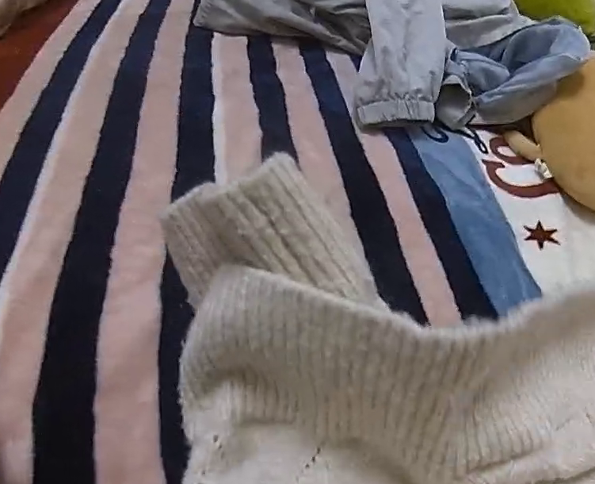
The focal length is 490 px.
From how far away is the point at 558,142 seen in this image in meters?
0.47

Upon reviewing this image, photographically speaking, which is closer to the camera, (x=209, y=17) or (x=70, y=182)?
(x=70, y=182)

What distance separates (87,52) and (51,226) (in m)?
0.29

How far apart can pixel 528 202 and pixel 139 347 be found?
38.8 cm

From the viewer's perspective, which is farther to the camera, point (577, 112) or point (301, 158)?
point (577, 112)

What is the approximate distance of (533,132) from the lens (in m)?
0.50

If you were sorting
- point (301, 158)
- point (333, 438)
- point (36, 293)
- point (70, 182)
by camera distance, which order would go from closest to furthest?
point (333, 438)
point (36, 293)
point (70, 182)
point (301, 158)

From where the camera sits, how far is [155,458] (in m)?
0.21

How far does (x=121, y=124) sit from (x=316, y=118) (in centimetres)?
18.2

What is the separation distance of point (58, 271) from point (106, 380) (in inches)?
3.29

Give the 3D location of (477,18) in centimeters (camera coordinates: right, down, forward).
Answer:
(21.0, -29.1, 53.2)

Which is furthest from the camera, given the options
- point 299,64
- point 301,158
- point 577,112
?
point 299,64

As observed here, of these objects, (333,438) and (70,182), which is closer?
(333,438)

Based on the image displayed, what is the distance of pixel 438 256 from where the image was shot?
0.36 m

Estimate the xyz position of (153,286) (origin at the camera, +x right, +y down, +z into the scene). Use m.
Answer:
(-0.086, 0.024, 0.281)

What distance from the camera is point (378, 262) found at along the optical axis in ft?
1.11

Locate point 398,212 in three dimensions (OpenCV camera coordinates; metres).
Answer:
(0.080, -0.026, 0.388)

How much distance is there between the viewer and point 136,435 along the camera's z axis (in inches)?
8.40

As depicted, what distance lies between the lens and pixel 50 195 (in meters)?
0.32

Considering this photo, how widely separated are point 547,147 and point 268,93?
0.986 feet

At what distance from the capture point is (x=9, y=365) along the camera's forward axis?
0.728 feet

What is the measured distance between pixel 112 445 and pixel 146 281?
0.342 feet

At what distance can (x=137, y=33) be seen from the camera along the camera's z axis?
541mm
